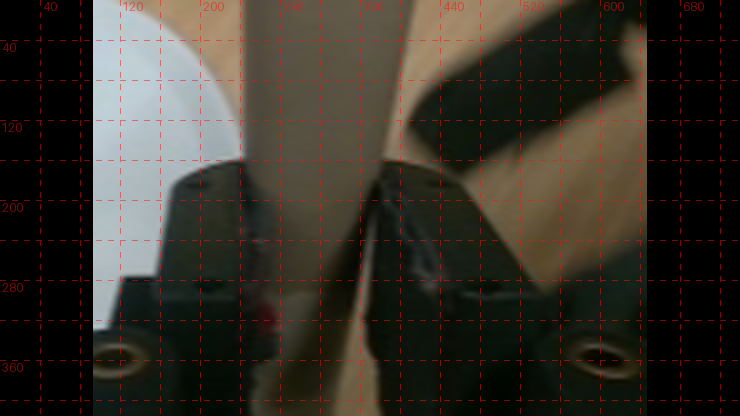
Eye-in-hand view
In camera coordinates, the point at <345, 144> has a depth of 0.090 m.
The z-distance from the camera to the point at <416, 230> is 0.085 m.
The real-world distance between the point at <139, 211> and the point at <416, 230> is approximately 0.173 m.
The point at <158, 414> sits 0.062 m from the camera.
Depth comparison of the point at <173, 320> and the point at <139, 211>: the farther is the point at <139, 211>.
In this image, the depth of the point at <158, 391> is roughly 0.064 m.
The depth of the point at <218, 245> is 0.080 m.
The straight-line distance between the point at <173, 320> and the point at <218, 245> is 0.011 m.
